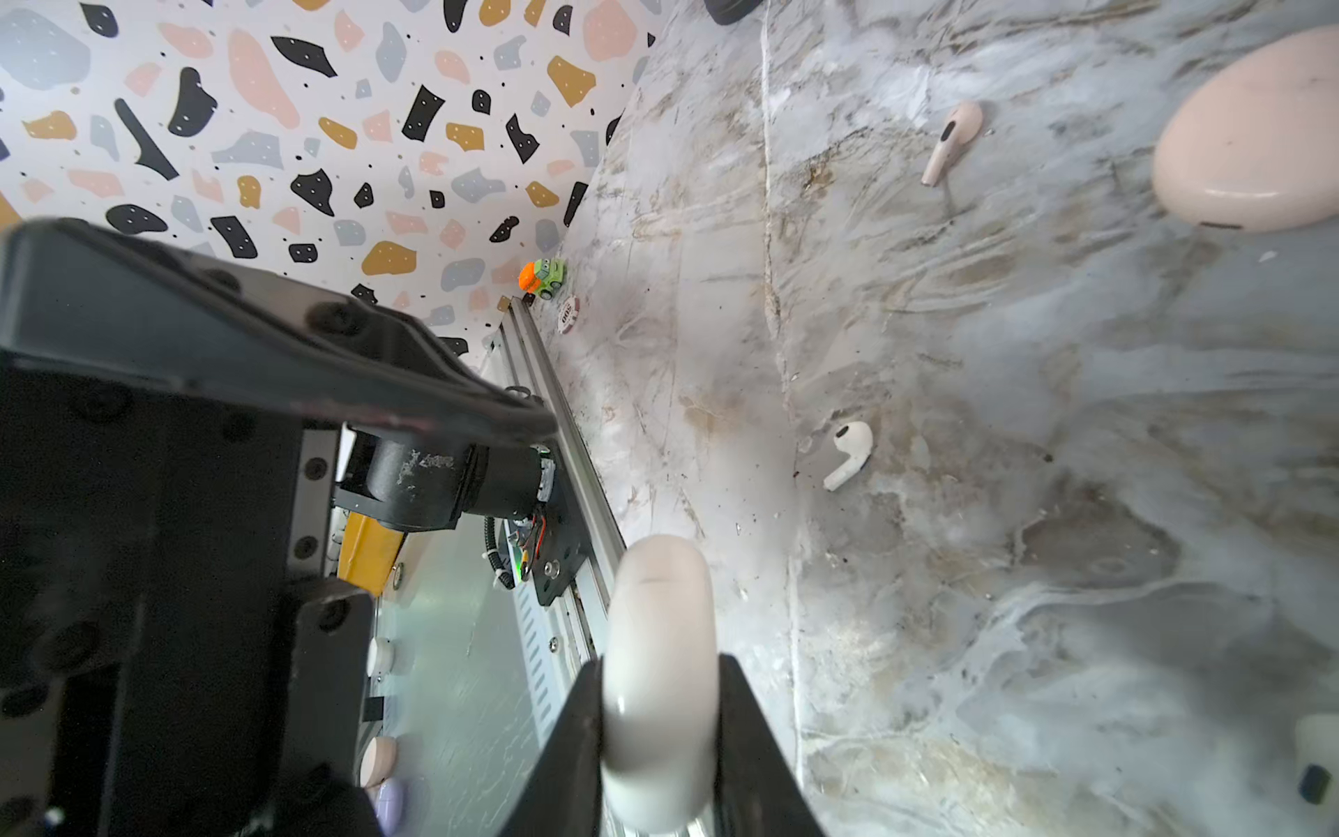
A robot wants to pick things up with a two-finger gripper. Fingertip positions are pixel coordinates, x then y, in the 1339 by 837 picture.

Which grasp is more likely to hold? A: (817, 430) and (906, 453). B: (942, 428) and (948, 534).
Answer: A

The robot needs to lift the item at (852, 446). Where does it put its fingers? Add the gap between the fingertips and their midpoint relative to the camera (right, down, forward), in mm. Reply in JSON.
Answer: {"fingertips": [[849, 410], [855, 498]], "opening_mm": 38, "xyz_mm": [86, 17, 209]}

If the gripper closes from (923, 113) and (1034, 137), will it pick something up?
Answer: Yes

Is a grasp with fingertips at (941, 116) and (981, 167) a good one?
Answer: Yes

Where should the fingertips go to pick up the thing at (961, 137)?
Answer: [[926, 146], [985, 157]]

